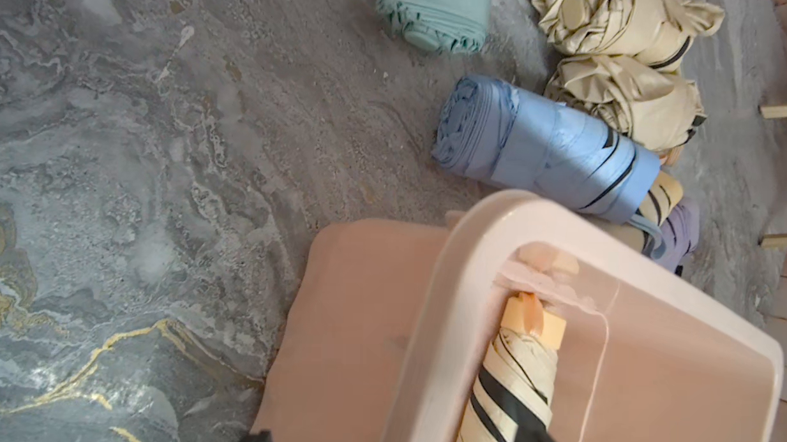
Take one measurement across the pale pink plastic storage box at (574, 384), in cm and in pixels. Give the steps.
Real size ≈ 29.9 cm
Edge pixels: (266, 384), (780, 384)
Apparent size = 780 − 266 = 514 px
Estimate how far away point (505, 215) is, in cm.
11.6
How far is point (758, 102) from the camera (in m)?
0.556
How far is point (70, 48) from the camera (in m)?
0.174
